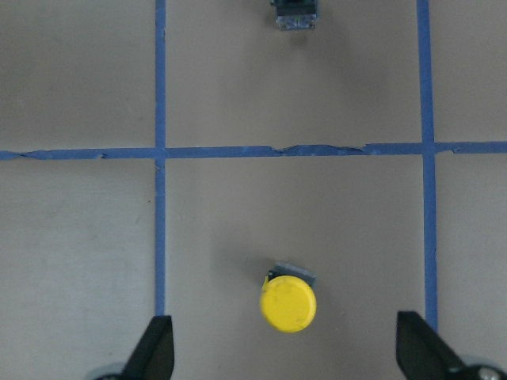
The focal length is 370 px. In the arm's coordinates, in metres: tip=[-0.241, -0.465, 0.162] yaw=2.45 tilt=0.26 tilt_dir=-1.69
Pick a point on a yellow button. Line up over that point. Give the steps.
Yellow button: at (287, 298)
Going straight down, the gripper lands at: (293, 283)
Error right in the image: about -0.005 m
Error up in the image: about -0.012 m
Image right, in the arm's axes = (cos(yaw), sin(yaw)) = (cos(2.45), sin(2.45)) = (-0.770, 0.638)
Image up, in the arm's axes = (-sin(yaw), cos(yaw)) = (-0.638, -0.770)
Move = error right * image right + error up * image up = -0.005 * (-0.770, 0.638) + (-0.012) * (-0.638, -0.770) = (0.012, 0.006) m
New position = tip + move = (-0.241, -0.465) + (0.012, 0.006) = (-0.229, -0.459) m
Distance to move = sqrt(0.012^2 + 0.006^2) = 0.013 m
Lined up before moving (within 0.02 m)? 0.013 < 0.02, so yes
